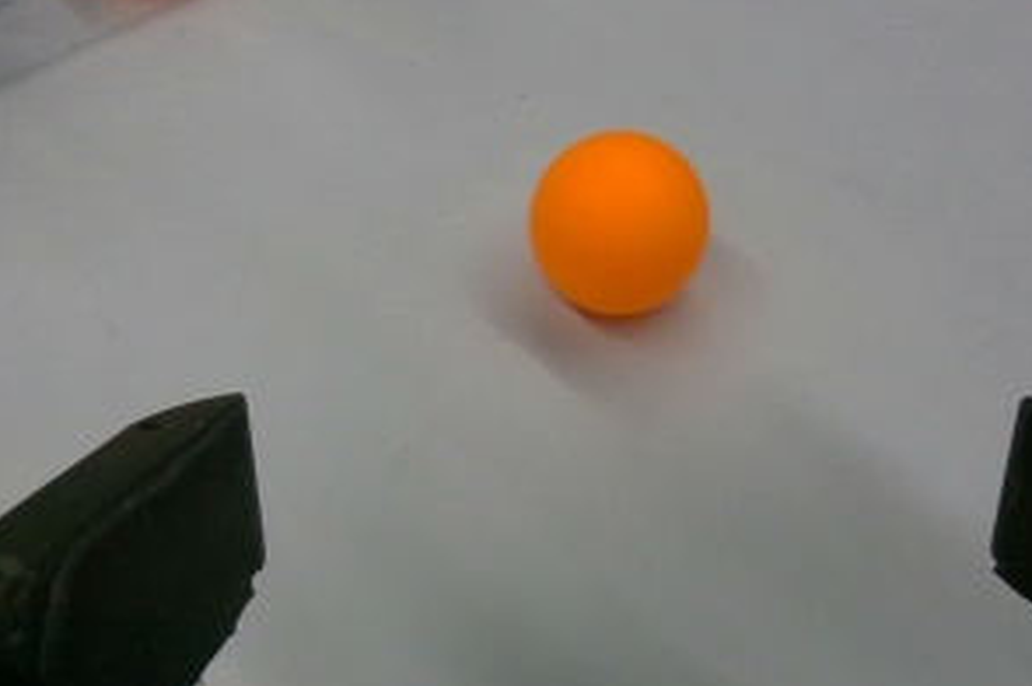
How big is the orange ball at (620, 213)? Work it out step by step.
Actual size ~ 3.8 cm
Edges: (620, 131), (620, 313)
Apparent size = 313 - 131 = 182 px
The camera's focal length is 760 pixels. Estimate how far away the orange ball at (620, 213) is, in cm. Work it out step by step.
Depth = focal length * actual size / apparent size = 760 * 3.8 / 182 = 15.9 cm
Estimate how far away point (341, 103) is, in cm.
21.8
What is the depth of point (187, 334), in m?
0.177
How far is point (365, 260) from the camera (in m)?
0.189
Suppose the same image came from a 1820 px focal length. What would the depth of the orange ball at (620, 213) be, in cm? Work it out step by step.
Depth = focal length * actual size / apparent size = 1820 * 3.8 / 182 = 38.0 cm
